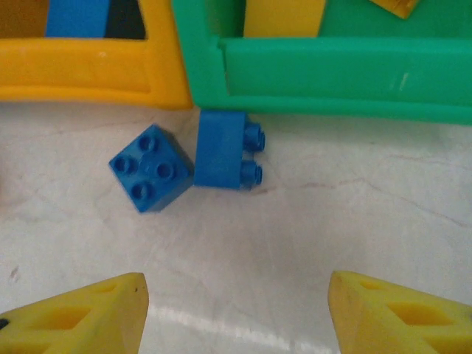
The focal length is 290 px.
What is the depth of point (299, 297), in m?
0.14
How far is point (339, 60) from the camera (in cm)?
9.7
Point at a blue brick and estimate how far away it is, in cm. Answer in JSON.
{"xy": [72, 18], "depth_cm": 13.0}
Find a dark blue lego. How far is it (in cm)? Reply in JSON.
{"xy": [153, 169], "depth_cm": 13.6}
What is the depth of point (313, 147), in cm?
13.9
